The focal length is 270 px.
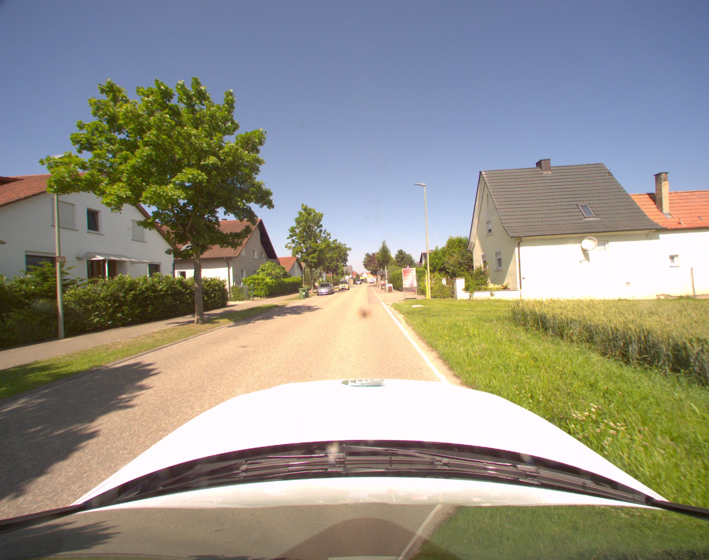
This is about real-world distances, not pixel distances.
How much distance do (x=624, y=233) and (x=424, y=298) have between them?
13.5 metres

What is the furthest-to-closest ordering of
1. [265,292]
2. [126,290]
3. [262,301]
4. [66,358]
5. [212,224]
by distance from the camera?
[265,292], [262,301], [212,224], [126,290], [66,358]

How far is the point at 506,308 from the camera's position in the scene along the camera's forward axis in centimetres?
867

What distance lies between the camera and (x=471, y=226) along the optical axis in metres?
23.9

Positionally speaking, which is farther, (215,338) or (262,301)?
(262,301)

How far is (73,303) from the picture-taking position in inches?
389

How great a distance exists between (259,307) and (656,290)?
25904 mm

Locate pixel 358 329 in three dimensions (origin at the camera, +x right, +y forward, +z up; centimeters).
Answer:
(-4, 833, -157)

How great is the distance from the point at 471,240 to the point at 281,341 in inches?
876

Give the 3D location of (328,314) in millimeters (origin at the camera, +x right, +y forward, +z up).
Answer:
(-1388, 12016, -1618)

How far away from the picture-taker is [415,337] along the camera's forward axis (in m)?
7.01

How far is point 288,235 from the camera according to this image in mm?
34600

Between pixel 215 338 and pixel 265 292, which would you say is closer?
pixel 215 338

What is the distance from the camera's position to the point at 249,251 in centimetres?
3253

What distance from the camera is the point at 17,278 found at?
10.5 m

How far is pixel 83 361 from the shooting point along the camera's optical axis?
605 cm

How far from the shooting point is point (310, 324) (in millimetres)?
9247

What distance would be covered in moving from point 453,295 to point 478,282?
2.01 m

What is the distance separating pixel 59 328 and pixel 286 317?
25.0ft

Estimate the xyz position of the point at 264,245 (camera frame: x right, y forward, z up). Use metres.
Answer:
(-13.64, 38.04, 4.65)

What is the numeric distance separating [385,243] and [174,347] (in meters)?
26.1

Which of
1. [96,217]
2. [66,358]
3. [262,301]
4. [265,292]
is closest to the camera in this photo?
[66,358]

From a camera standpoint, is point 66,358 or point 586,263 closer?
point 66,358
